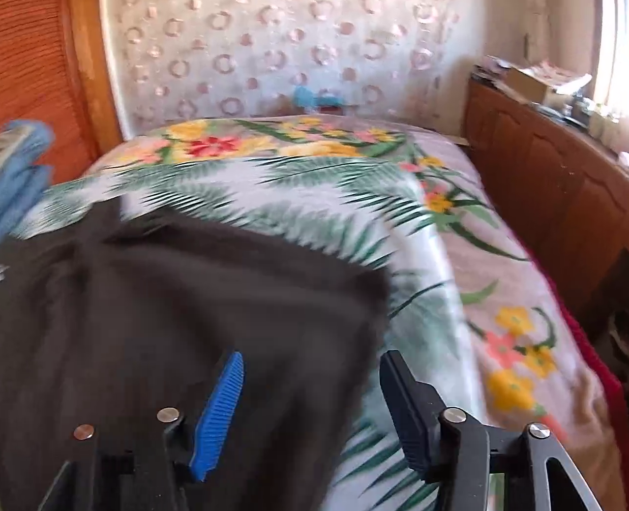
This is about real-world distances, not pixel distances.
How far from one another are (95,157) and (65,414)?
1.379m

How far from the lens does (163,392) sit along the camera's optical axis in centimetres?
13.1

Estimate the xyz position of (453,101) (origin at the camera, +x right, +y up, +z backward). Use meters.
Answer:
(0.888, 1.012, -1.656)

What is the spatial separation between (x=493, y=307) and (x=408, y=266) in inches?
15.99

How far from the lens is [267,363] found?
0.145m

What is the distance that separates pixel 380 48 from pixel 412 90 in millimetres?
329

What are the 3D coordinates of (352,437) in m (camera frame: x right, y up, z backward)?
(0.017, -0.080, -0.119)

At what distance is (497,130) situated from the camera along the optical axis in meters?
1.332

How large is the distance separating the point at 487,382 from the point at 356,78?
178.9 centimetres

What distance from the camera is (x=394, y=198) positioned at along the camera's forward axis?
26.5cm

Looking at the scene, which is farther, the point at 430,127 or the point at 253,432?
the point at 430,127

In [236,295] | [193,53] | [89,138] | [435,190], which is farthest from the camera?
[193,53]

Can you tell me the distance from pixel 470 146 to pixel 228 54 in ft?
5.235

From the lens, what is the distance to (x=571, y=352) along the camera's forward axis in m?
0.395

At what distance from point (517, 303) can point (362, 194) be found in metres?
0.442

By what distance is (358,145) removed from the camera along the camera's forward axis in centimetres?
100.4

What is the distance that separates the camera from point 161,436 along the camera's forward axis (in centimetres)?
6.0

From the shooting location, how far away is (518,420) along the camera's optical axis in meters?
0.325

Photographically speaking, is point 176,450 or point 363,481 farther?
point 363,481

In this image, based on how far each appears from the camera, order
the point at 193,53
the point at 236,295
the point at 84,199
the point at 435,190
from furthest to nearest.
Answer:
1. the point at 193,53
2. the point at 435,190
3. the point at 84,199
4. the point at 236,295

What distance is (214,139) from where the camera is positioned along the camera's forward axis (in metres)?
1.096

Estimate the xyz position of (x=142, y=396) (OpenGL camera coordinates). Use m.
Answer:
(-0.089, -0.070, -0.127)

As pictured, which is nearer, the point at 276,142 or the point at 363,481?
the point at 363,481
